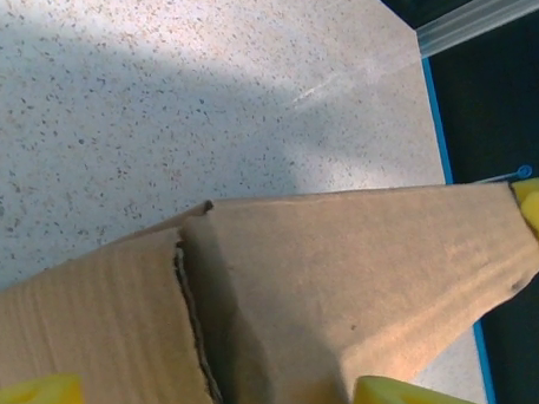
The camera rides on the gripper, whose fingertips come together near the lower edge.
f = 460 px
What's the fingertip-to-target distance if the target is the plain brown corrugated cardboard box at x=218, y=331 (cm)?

1.7 centimeters.

